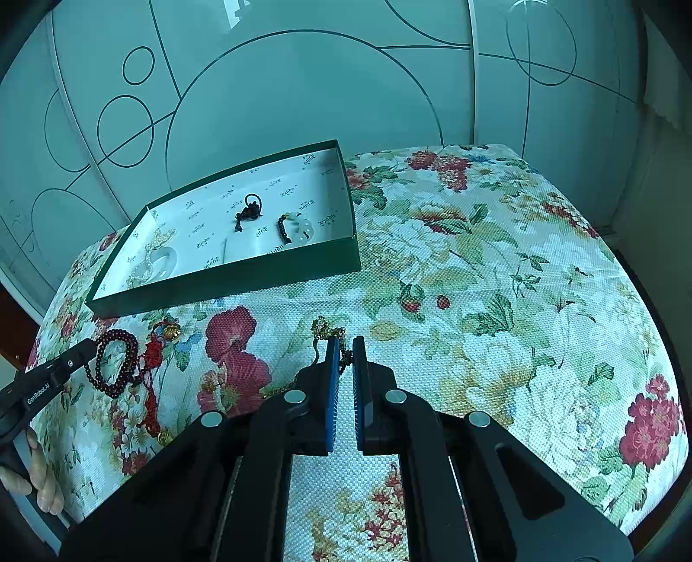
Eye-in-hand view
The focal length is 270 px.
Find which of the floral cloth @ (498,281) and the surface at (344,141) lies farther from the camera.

I think the surface at (344,141).

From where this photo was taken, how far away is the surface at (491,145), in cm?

Close to 33.8 cm.

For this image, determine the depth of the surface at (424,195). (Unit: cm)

Roughly 26.5 cm from the viewpoint.

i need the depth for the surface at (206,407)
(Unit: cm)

It's roughly 14.9 cm from the lens.

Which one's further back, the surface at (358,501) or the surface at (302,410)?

I think the surface at (358,501).

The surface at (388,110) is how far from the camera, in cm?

Somewhere near 34.9 cm.

